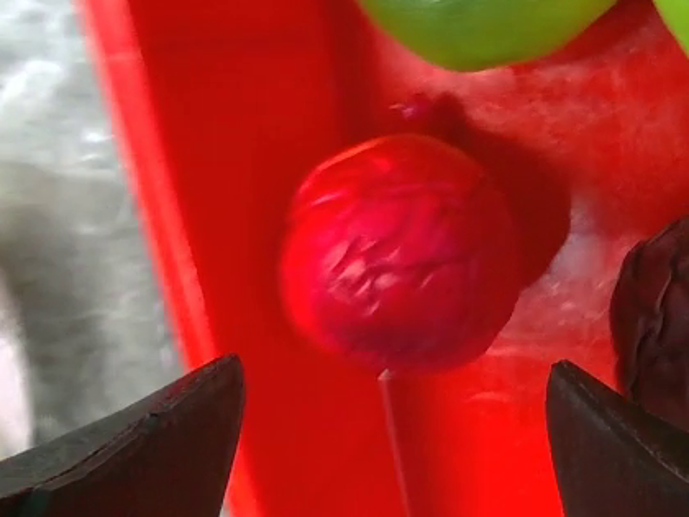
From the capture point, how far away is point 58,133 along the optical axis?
0.289 m

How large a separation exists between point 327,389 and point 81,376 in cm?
18.6

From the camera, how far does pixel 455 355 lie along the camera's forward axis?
0.541 feet

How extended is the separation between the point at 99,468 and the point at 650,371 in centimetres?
11.2

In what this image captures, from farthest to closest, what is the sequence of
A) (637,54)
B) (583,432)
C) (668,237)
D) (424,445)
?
(424,445), (637,54), (668,237), (583,432)

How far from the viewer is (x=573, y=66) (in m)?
0.175

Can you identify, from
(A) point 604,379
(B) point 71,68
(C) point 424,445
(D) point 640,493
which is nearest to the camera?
(D) point 640,493

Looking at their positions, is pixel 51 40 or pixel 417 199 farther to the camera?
pixel 51 40

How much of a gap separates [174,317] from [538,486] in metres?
0.144

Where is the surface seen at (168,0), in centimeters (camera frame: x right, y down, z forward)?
(-4.1, -6.0, 15.9)

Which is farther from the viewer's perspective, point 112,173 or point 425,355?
point 112,173

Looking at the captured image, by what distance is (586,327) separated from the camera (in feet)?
0.651

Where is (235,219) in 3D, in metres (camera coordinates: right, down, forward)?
(-0.029, -0.010, 0.179)

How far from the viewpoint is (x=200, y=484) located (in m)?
0.125

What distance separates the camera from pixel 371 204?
157 mm

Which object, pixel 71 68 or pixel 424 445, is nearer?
pixel 424 445

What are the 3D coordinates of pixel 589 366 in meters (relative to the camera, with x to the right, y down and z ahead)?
(0.080, 0.035, 0.202)

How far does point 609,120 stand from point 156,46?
119 millimetres

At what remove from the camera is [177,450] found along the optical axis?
114 mm

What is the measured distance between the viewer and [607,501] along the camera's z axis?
3.79 inches

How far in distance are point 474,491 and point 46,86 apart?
0.240 metres

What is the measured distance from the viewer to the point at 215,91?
172 millimetres

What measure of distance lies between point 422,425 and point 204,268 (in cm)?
11.6
